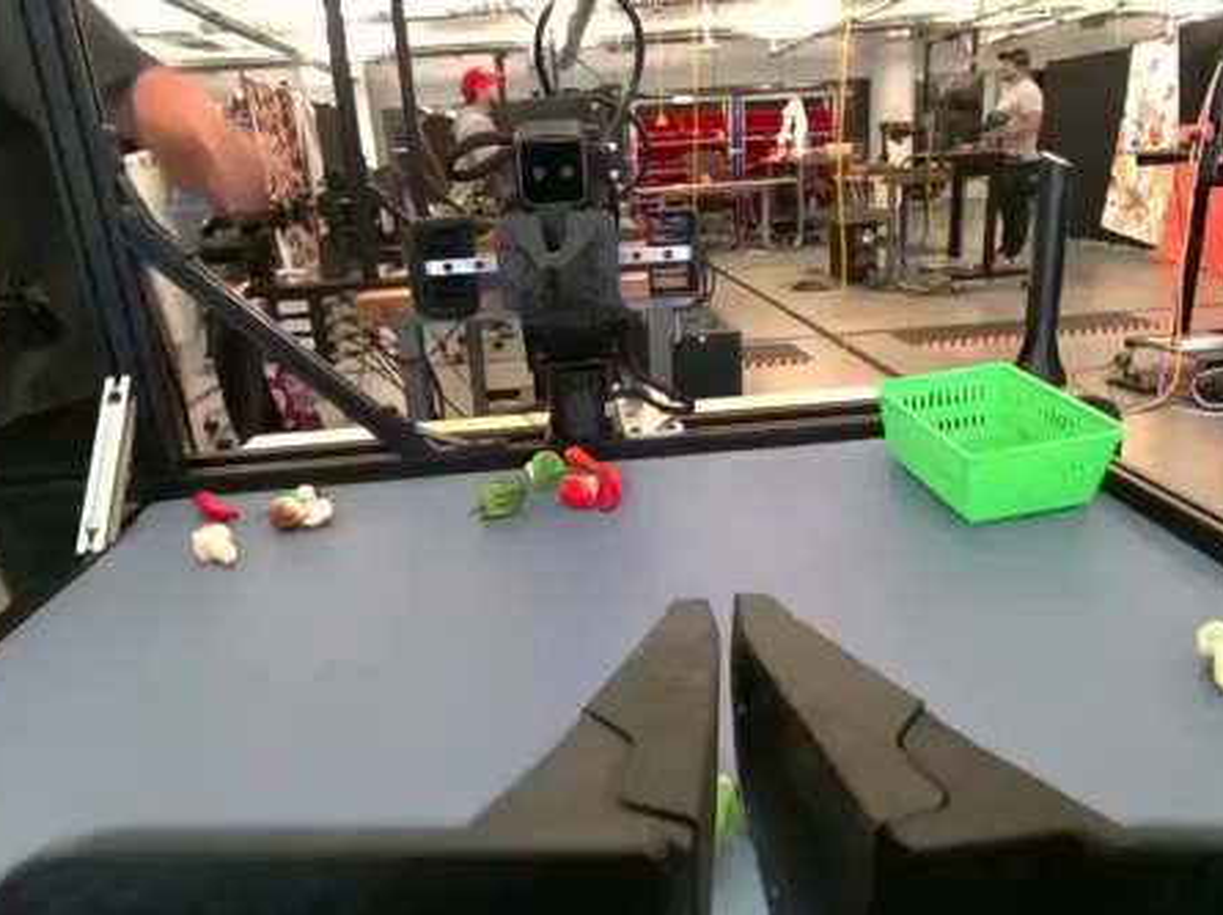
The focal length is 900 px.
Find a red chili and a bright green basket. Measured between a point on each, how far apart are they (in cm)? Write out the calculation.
Red chili: pixel (215, 509), depth ≈ 66.4 cm
Bright green basket: pixel (1034, 449), depth ≈ 55.5 cm
Gap in the image plane ≈ 56.1 cm
Depth gap = 66.4 − 55.5 = 10.9 cm
Straight-line distance = √(gap in the image plane² + depth gap²) = √(56.1² + 10.9²) = 57.1 cm
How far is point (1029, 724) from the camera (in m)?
0.374
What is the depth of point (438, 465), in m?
0.747
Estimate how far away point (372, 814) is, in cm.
34.2
